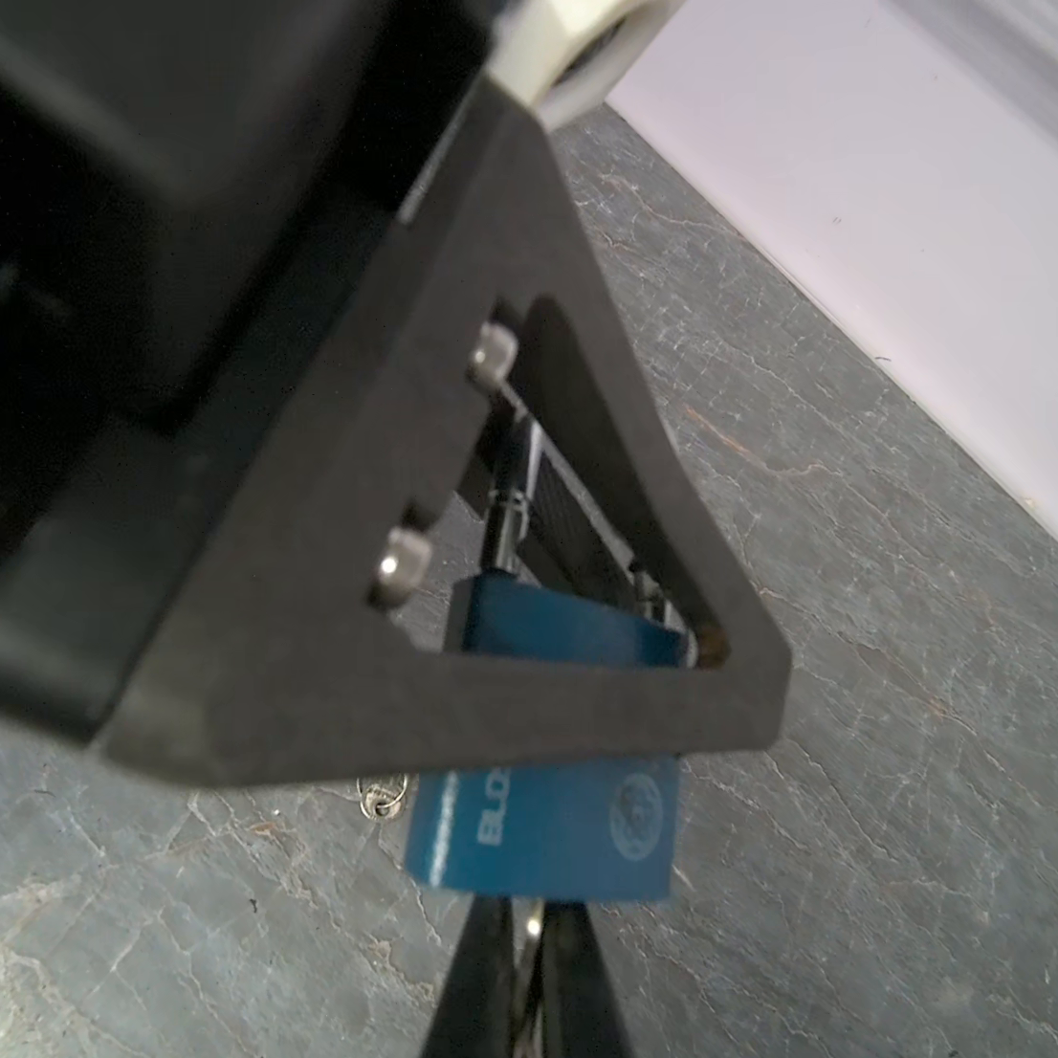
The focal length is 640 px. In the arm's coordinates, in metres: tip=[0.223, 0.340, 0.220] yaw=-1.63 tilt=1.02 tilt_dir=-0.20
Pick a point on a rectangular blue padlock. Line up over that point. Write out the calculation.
Rectangular blue padlock: at (533, 830)
Where the gripper would land: (513, 919)
Offset right in the image ≈ -0.003 m
Offset up in the image ≈ 0.007 m
Image right, in the arm's axes = (cos(yaw), sin(yaw)) = (cos(-1.63), sin(-1.63)) = (-0.059, -0.998)
Image up, in the arm's axes = (-sin(yaw), cos(yaw)) = (0.998, -0.059)
Move = offset right × image right + offset up × image up = -0.003 × (-0.059, -0.998) + 0.007 × (0.998, -0.059) = (0.007, 0.003) m
New position = tip + move = (0.223, 0.340) + (0.007, 0.003) = (0.230, 0.343) m
Length of the move = √(0.007² + 0.003²) = 0.008 m
Lined up before the move (within 0.02 m)? 0.008 < 0.02, so yes
